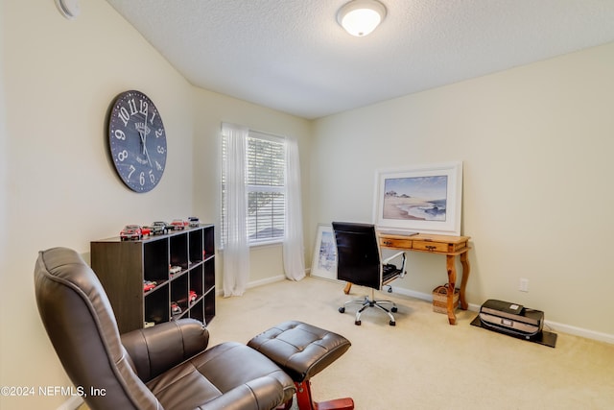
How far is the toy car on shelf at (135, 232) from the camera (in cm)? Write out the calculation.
Edge pixels: (119, 233), (151, 232)
Physical size: about 20.1 cm
Size in the image = sqrt((151 - 119)^2 + (233 - 232)^2) = 32 px
Focal length: about 270 px
Depth = focal length * physical size / size in the image = 270 * 20.1 / 32 = 169.6 cm
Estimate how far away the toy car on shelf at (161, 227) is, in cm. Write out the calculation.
Edge pixels: (145, 228), (173, 225)
Physical size: about 20.7 cm
Size in the image = sqrt((173 - 145)^2 + (228 - 225)^2) = 28 px
Depth = focal length * physical size / size in the image = 270 * 20.7 / 28 = 199.6 cm
